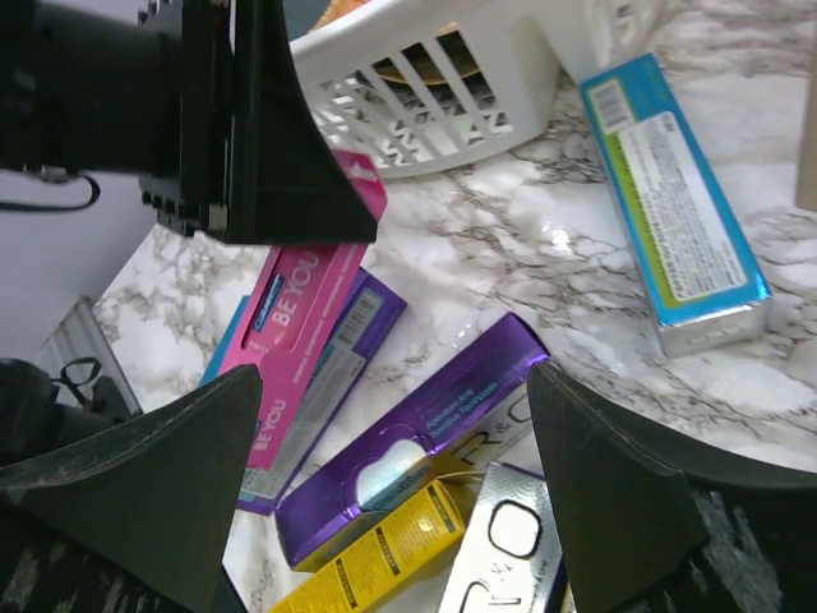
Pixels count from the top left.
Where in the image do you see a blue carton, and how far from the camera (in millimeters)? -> <670, 204>, 259 mm
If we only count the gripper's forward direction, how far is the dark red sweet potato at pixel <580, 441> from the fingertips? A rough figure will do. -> No dark red sweet potato in this image.
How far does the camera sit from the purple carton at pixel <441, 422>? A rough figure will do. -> 266 mm.
